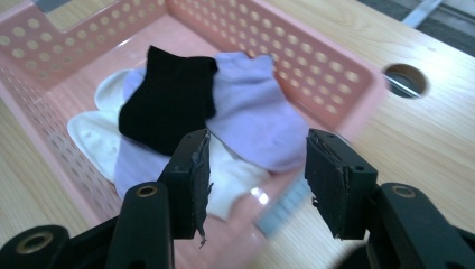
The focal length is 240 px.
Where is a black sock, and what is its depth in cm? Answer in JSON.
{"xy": [167, 110], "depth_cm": 22.0}
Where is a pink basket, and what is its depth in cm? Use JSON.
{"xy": [56, 64], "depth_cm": 27.0}
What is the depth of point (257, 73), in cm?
24.5
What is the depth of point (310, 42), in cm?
20.2
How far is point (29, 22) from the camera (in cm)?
23.3
